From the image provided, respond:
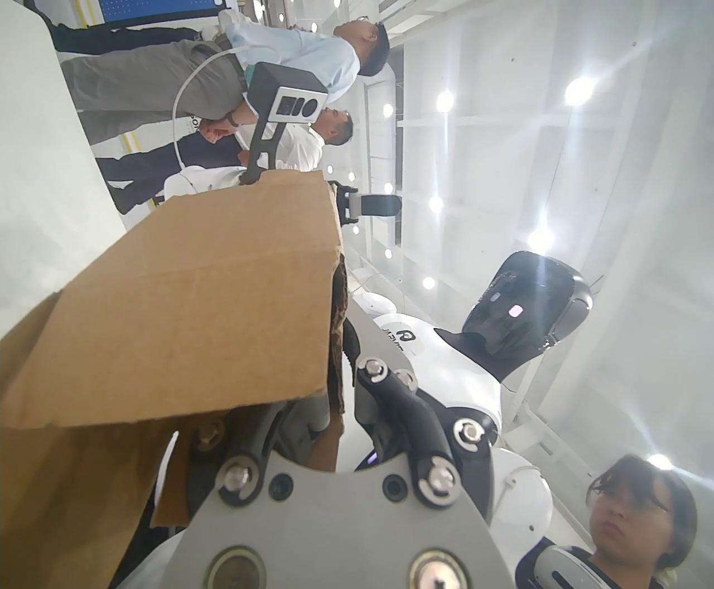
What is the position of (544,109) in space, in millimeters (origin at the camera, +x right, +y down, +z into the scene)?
(2681, -2501, 3292)

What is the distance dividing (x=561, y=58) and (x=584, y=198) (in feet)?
5.757

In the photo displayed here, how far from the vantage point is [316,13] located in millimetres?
4753

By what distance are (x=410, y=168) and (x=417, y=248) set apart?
1.578 meters

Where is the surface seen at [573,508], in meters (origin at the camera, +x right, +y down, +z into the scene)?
(3.656, 3.292, 3.808)

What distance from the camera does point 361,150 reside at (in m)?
5.991

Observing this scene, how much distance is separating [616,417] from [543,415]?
1.091m

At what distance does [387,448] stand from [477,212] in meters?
5.117

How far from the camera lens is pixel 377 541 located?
1.93 inches

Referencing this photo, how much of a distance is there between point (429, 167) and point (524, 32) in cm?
214.0

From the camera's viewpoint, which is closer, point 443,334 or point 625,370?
point 443,334

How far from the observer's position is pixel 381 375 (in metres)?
0.087

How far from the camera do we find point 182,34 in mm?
1200

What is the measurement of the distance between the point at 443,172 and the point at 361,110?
2.487 meters

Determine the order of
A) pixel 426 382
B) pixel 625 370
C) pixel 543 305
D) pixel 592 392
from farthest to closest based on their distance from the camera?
pixel 592 392, pixel 625 370, pixel 543 305, pixel 426 382

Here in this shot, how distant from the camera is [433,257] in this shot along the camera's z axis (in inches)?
212.20

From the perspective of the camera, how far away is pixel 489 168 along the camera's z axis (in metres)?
4.055

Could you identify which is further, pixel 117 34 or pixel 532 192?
pixel 532 192

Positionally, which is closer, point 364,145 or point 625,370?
point 625,370

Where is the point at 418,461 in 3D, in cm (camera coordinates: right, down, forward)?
(1.8, 3.9, 6.3)

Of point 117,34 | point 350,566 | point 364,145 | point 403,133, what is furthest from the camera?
point 364,145

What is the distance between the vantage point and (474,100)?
3866 mm

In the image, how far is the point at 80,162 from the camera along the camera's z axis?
49.7 cm
